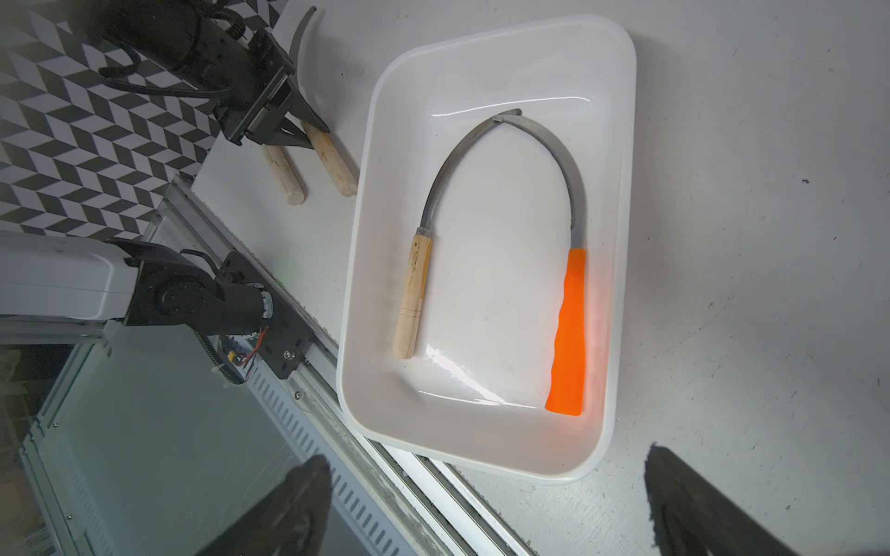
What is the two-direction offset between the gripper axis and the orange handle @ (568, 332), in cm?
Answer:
Right 9.5 centimeters / down 7.5 centimeters
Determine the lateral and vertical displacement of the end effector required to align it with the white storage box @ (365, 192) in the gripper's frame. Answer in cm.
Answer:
Left 9.7 centimeters / up 2.9 centimeters
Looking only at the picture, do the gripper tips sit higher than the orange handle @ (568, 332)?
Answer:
No
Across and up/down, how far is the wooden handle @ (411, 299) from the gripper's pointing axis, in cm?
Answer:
Left 5.4 centimeters / down 6.9 centimeters
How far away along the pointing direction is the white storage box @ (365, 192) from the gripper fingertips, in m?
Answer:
0.251 meters
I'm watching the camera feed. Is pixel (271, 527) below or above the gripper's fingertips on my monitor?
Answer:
Below
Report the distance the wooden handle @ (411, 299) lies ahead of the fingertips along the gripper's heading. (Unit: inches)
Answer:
8.9 inches
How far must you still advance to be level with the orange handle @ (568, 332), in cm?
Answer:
17.7 centimeters
